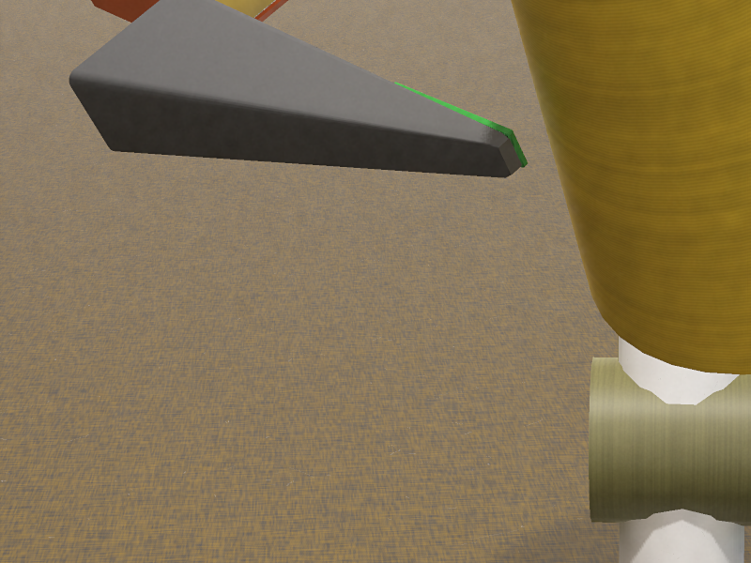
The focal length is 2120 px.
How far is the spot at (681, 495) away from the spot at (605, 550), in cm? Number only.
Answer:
25.3
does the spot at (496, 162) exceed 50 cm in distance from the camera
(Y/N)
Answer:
N
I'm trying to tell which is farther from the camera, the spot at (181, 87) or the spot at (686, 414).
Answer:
spot at (686, 414)
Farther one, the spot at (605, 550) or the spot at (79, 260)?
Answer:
spot at (79, 260)
